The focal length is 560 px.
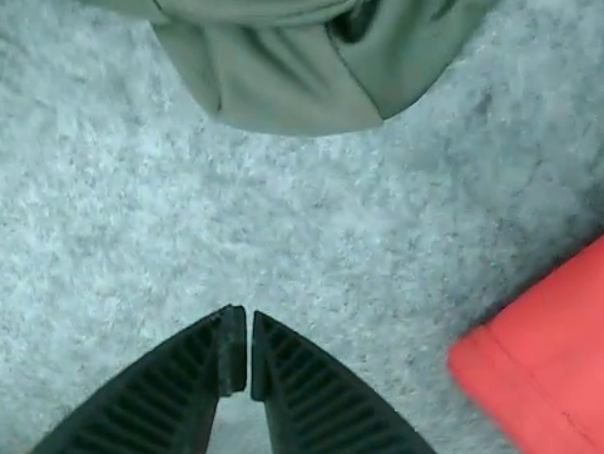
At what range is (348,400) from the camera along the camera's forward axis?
100 mm

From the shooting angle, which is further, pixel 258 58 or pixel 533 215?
pixel 533 215

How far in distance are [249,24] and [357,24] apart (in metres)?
0.04

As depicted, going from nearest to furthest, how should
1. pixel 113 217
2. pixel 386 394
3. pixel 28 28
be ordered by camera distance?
pixel 28 28 → pixel 113 217 → pixel 386 394

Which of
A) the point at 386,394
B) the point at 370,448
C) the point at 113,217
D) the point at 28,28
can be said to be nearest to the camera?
the point at 370,448

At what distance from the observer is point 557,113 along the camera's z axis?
0.20 metres

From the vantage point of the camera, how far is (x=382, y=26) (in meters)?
0.19

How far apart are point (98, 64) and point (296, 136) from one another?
7.0 centimetres

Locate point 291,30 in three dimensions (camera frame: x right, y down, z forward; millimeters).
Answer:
(-4, -65, 187)

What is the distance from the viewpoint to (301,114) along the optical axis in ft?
0.64

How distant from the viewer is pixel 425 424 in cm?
23.9

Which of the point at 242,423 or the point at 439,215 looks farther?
the point at 242,423

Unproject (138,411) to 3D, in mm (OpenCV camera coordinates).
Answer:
(-28, 31, 95)

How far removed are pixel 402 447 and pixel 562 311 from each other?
0.13 m

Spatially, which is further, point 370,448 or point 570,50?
point 570,50

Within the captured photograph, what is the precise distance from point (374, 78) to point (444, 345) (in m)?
0.11

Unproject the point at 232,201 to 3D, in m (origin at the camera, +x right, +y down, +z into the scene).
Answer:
(-0.025, -0.009, 0.203)

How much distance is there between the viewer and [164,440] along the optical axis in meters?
0.09

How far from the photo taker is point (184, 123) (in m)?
0.19

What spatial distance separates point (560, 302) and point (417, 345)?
0.182 ft

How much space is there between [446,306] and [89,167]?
0.14 meters

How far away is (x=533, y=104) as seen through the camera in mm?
198

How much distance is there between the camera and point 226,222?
20.6 cm
